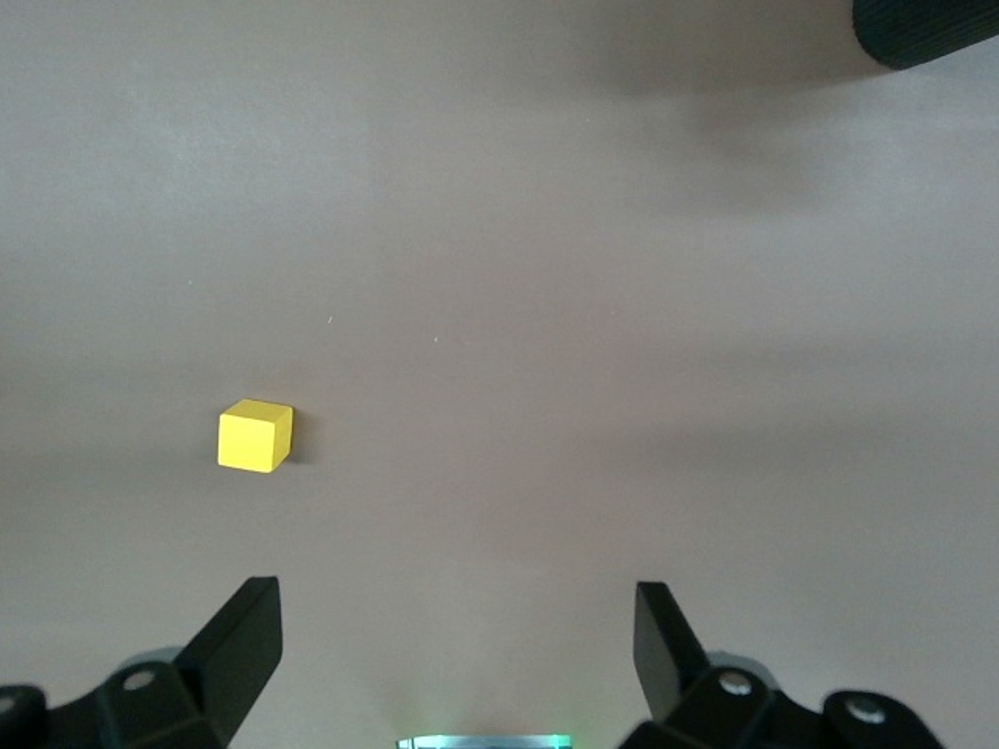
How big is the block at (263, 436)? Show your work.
Real span ~ 6.2 cm
Edges: (219, 430), (290, 441)
Span in pixels = sqrt((290 - 219)**2 + (441 - 430)**2) = 72 px
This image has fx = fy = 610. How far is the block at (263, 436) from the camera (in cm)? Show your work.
Distance = focal length * real span / span in pixels = 610 * 6.2 / 72 = 52.5 cm
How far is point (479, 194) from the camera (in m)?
0.529
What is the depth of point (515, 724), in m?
0.673
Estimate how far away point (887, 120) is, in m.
0.512
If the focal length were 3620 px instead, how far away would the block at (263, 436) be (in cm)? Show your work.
Distance = focal length * real span / span in pixels = 3620 * 6.2 / 72 = 311.7 cm
